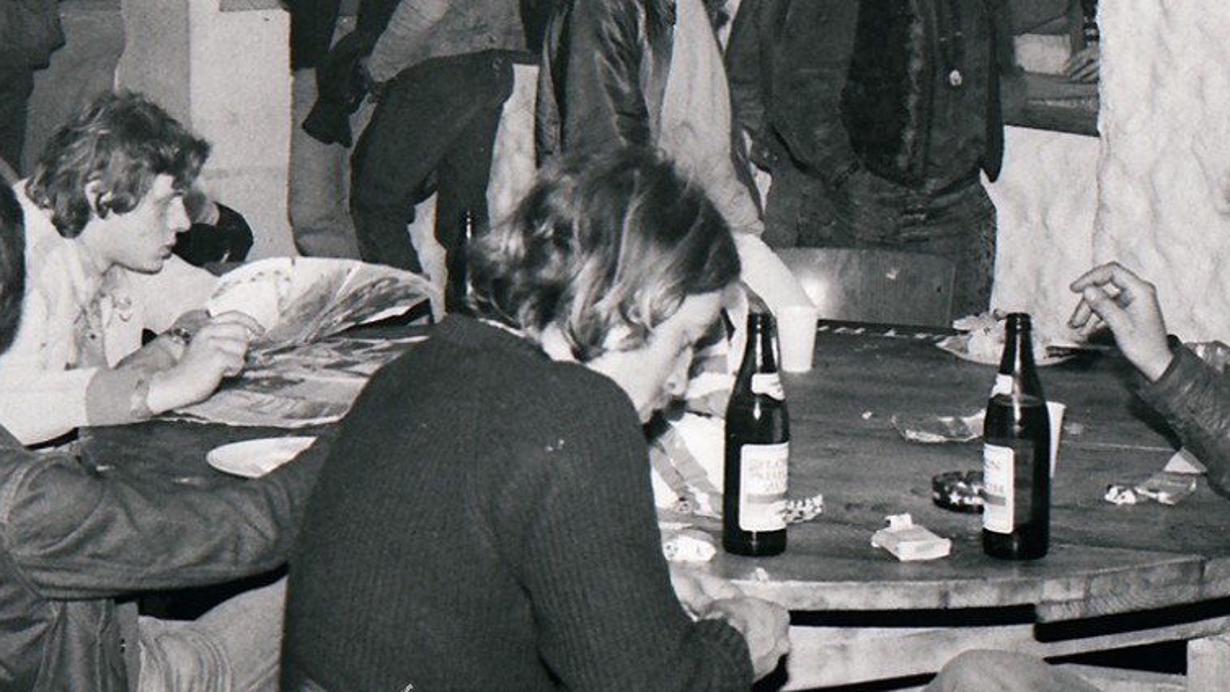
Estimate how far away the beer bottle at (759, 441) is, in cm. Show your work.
Endpoints: (760, 300), (754, 554)
Real span ≈ 28.5 cm
Apparent span = √((760 − 754)² + (554 − 300)²) = 254 px
Focal length ≈ 2610 px
Depth = focal length × real span / apparent span = 2610 × 28.5 / 254 = 292.9 cm
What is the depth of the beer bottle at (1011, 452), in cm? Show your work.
Endpoints: (1020, 313), (1014, 559)
Real span ≈ 27.3 cm
Apparent span = √((1020 − 1014)² + (559 − 313)²) = 246 px
Depth = focal length × real span / apparent span = 2610 × 27.3 / 246 = 289.6 cm
